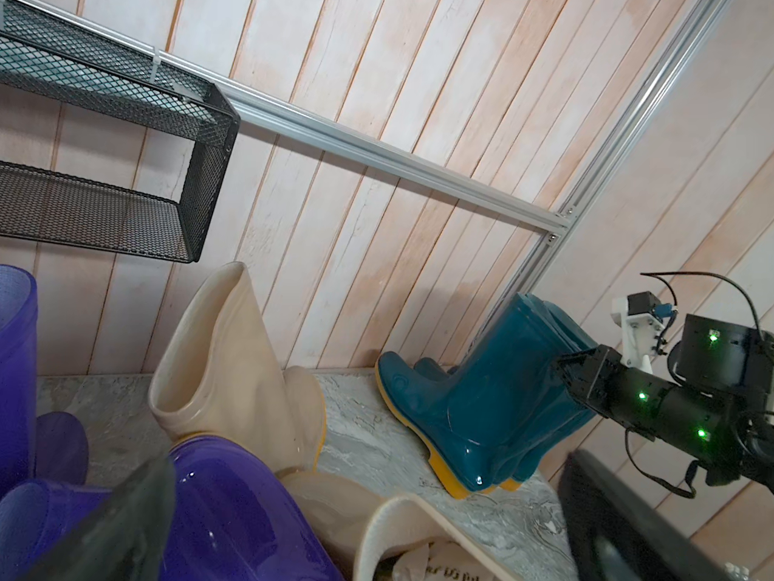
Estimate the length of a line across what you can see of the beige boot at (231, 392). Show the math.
True span ≈ 17.0 cm
Edges: (183, 315), (282, 472)
Span in pixels = √((282 − 183)² + (472 − 315)²) = 186 px
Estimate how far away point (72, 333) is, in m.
0.496
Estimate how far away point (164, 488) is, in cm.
8.9
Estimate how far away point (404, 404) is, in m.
0.654
